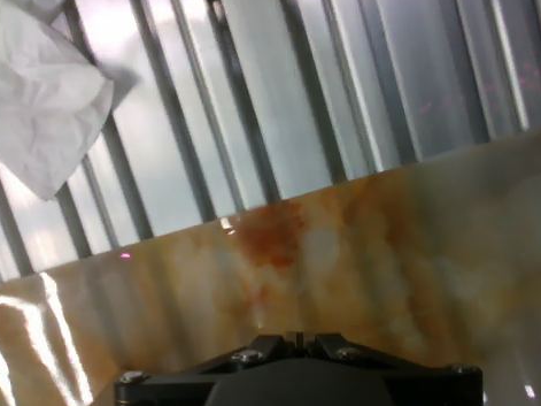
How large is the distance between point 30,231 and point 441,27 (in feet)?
0.87

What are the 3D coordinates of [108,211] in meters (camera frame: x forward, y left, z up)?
(0.315, 0.095, -0.005)

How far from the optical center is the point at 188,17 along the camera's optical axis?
28.9 cm

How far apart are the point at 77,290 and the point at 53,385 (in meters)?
0.07

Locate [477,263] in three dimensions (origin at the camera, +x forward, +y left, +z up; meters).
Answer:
(0.281, -0.115, -0.034)

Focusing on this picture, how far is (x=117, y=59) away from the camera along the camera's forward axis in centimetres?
29.9

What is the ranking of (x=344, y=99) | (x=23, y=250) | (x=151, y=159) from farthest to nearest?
(x=23, y=250) → (x=151, y=159) → (x=344, y=99)

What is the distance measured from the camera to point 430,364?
29.6 cm

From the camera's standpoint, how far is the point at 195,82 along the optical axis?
0.29 metres

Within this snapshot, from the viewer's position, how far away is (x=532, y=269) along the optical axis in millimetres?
277

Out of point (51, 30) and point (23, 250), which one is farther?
point (23, 250)

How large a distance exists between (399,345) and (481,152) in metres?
0.12

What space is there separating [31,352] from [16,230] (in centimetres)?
7.7

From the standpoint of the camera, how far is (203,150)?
0.30 m

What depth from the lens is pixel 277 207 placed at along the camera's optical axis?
0.971 ft

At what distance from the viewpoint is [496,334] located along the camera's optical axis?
0.938 feet

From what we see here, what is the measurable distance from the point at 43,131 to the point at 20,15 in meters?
0.06

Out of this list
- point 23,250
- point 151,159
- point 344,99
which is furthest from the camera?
point 23,250

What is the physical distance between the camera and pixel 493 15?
0.26 m

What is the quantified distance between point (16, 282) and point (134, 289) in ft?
0.24

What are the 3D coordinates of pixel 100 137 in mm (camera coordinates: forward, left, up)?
(308, 98, 38)

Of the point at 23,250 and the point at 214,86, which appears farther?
the point at 23,250

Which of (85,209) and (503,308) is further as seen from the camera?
(85,209)
